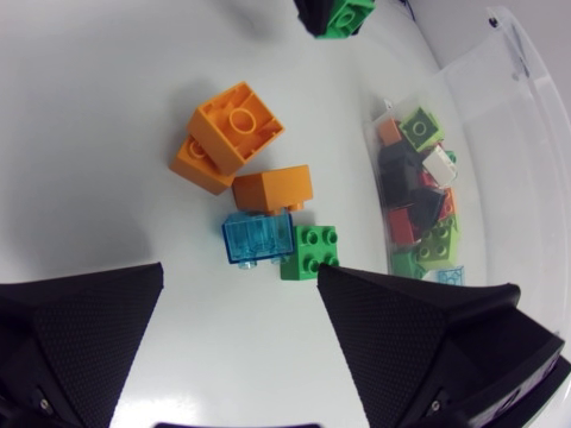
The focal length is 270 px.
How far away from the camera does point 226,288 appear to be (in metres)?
0.143

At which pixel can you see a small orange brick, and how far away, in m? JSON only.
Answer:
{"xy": [273, 188], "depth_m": 0.132}

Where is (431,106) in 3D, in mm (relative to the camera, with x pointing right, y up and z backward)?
(120, 83, -182)

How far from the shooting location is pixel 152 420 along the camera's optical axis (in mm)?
103

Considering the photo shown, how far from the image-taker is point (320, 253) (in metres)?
0.161

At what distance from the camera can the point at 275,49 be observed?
0.660 feet

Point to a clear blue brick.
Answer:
(257, 239)

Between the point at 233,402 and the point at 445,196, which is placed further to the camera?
the point at 445,196

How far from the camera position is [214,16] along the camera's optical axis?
172 mm

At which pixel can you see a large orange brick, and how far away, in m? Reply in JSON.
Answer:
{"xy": [232, 128], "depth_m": 0.111}

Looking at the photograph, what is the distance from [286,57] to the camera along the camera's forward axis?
207 millimetres

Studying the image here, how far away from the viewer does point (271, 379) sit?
148 millimetres

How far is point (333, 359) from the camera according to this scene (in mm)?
179

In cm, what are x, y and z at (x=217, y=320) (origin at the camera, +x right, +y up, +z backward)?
(-3.6, -5.9, -13.6)

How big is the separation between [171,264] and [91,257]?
0.042 metres

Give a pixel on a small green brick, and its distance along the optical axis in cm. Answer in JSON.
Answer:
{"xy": [311, 252], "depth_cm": 15.7}

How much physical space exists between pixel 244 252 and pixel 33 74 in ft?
0.536

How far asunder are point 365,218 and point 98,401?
0.215 meters

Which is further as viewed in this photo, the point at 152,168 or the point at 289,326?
the point at 289,326

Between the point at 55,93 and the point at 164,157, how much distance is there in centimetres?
8.0

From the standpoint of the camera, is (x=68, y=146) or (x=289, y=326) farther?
(x=289, y=326)
